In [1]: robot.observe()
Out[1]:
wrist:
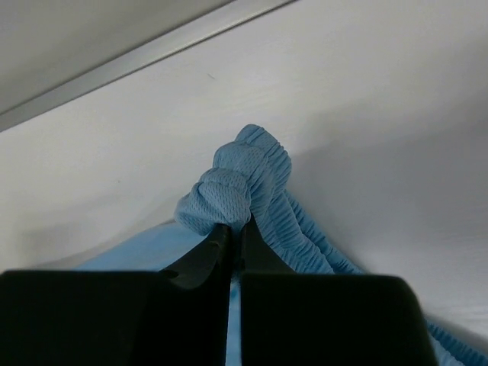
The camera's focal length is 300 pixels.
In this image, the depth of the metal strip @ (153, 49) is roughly 12 in.
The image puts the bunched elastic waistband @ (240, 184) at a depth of 6 in.
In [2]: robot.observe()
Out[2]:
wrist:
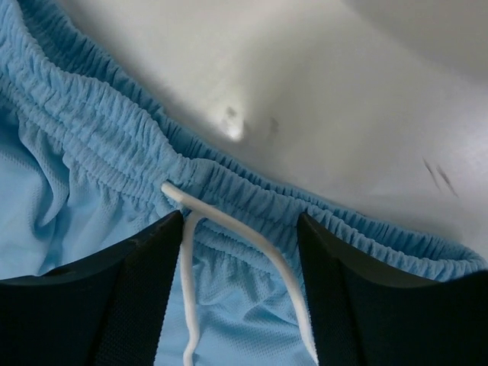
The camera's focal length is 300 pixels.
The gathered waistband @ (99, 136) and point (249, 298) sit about 4 in from each other.
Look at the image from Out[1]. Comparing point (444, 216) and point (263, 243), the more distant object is point (444, 216).
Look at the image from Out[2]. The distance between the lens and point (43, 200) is 7 in.
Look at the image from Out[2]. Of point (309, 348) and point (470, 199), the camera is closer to point (470, 199).
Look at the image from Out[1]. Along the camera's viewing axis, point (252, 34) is 10 in out.
